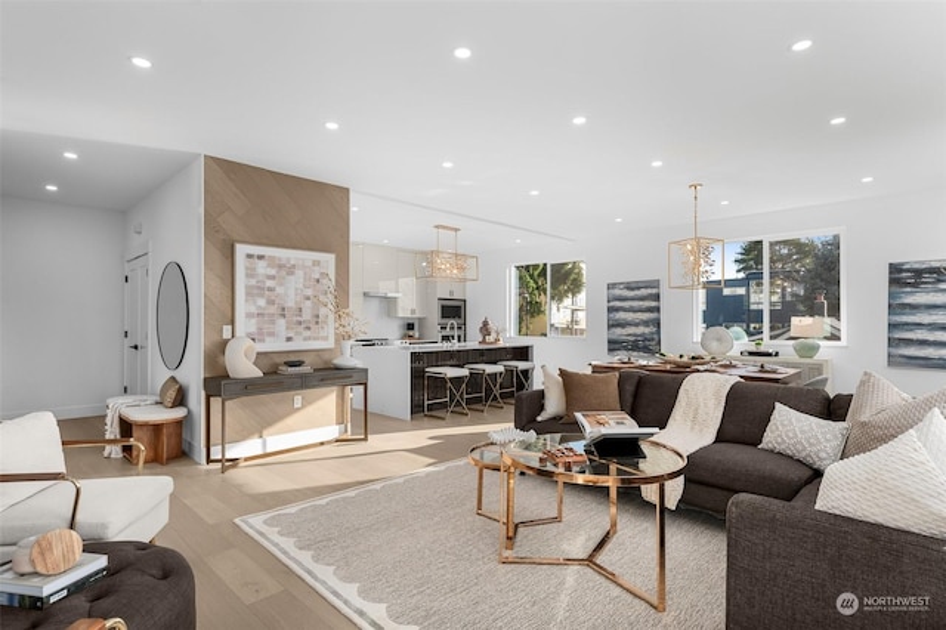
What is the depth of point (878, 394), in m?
2.76
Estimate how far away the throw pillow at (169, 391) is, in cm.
466.4
